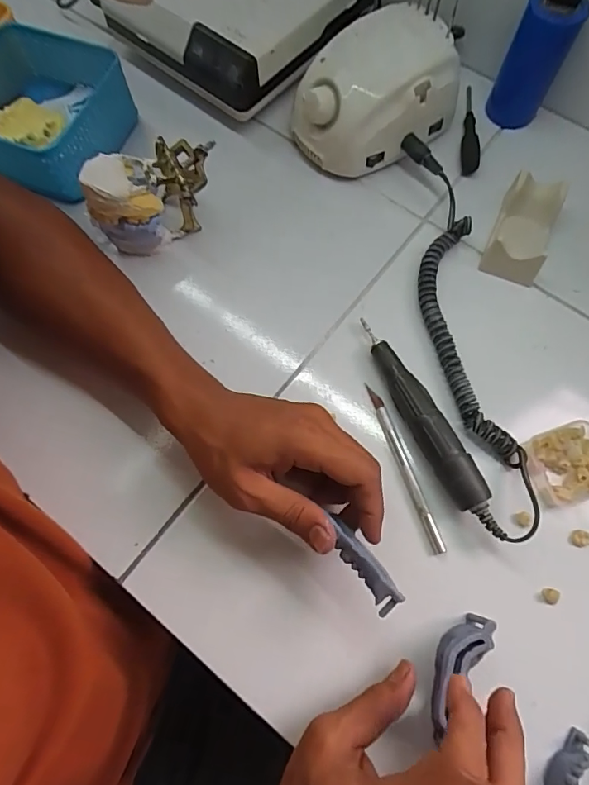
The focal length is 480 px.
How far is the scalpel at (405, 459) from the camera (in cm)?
36.3
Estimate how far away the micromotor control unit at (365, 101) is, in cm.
43.6
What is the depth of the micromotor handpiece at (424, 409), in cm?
36.6
